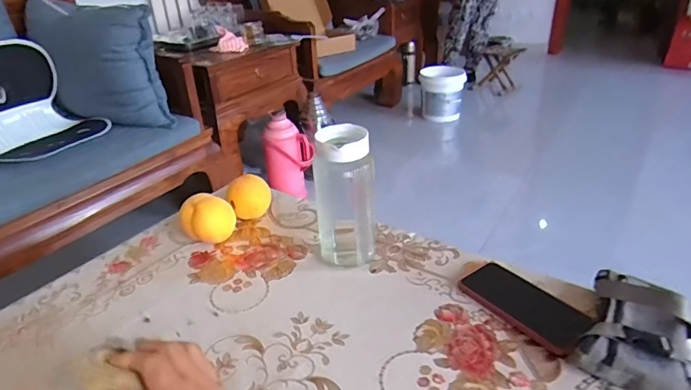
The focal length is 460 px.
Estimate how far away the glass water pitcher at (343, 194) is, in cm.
68.4
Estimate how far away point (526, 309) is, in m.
0.60
